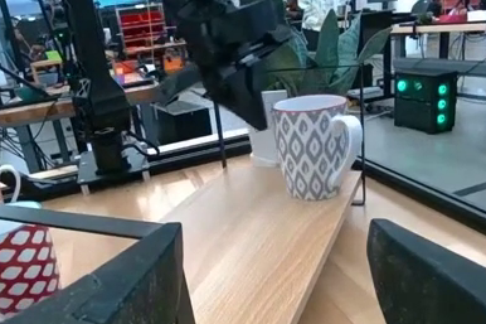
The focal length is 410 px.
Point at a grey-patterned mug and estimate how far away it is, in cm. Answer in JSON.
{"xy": [317, 133], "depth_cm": 41.8}
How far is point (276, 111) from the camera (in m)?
0.438
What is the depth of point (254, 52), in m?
0.466
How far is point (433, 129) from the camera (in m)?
3.054
